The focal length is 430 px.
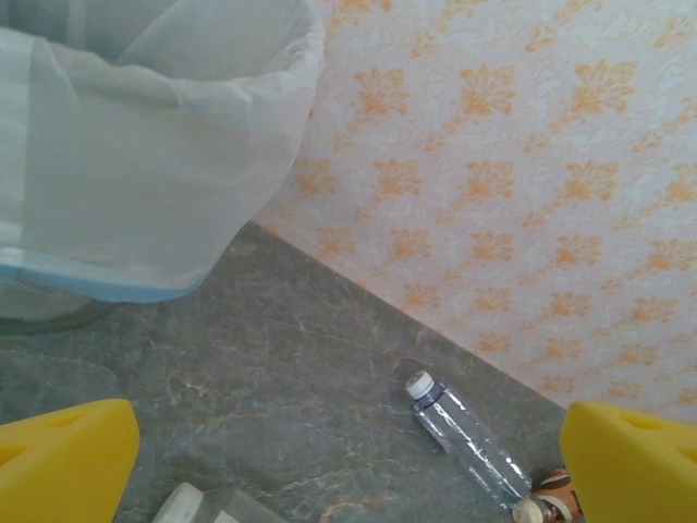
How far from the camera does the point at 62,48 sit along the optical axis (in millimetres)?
137

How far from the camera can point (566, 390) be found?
2.219 ft

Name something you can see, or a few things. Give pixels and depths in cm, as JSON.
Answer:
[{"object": "white-green bottle", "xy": [185, 503], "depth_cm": 30.1}]

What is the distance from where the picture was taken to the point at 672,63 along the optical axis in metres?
0.340

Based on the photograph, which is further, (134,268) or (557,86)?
(557,86)

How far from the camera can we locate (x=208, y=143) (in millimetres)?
191

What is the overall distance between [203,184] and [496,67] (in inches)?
11.19

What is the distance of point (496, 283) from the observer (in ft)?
1.786

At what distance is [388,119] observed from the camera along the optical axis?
1.376 ft

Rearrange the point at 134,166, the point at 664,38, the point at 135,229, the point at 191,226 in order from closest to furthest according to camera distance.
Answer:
the point at 134,166 < the point at 135,229 < the point at 191,226 < the point at 664,38

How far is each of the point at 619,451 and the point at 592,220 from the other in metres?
0.443

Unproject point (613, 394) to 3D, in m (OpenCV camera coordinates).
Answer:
(0.421, 0.206, 0.661)

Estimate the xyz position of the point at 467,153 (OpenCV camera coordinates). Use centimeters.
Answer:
(12.5, -11.0, 42.8)

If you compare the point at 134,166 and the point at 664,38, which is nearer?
the point at 134,166

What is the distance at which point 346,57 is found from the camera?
386mm

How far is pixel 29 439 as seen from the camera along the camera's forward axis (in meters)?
0.072

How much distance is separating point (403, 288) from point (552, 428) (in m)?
0.340

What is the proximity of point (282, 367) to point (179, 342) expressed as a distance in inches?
4.28
